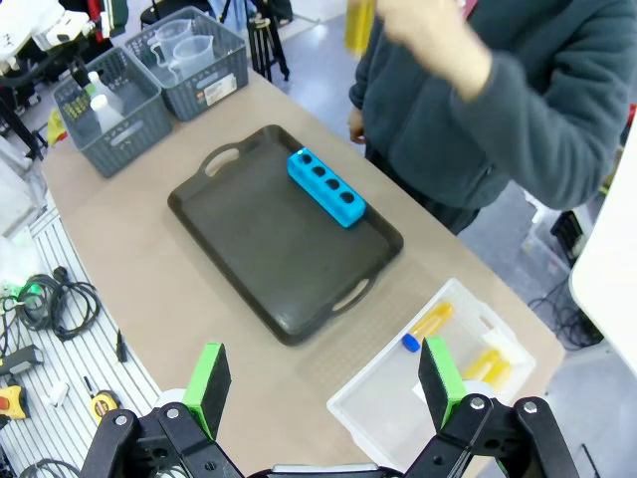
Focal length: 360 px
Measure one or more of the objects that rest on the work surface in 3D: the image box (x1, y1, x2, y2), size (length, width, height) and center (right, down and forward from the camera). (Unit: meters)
1. dark brown serving tray: [168, 125, 403, 345]; [0.424, 0.286, 0.015]; [-0.080, -0.037, 0.678] m

